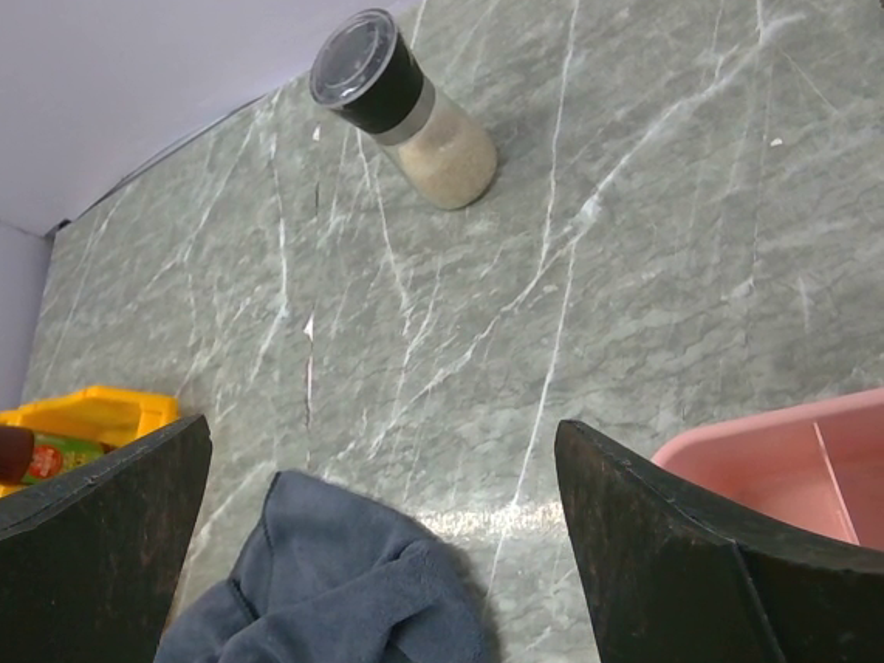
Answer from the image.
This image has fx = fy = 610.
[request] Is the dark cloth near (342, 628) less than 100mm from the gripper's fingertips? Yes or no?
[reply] no
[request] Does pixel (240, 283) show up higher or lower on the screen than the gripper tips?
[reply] higher
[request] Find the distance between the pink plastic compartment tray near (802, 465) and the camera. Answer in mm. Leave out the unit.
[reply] 259
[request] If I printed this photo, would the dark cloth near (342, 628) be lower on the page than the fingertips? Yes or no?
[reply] yes
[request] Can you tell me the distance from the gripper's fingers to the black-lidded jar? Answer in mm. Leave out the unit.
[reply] 251
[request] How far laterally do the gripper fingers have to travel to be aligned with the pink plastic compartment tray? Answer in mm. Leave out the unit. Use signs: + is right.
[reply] 178
